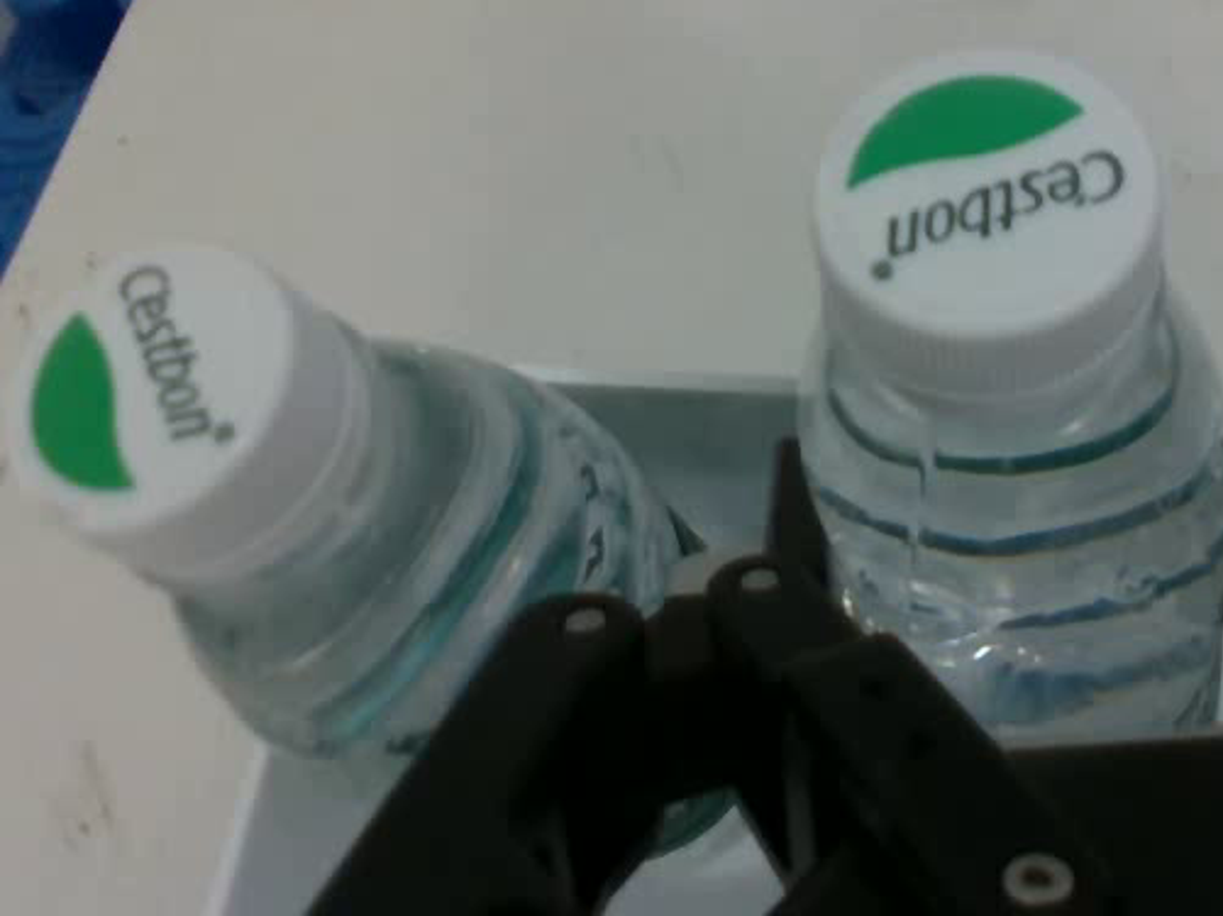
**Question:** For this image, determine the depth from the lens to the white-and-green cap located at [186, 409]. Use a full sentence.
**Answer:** The white-and-green cap located at [186, 409] appears at a camera distance of 14.8 centimeters.

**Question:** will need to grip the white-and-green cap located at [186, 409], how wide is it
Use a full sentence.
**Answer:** The white-and-green cap located at [186, 409] is approximately 3.4 centimeters in width.

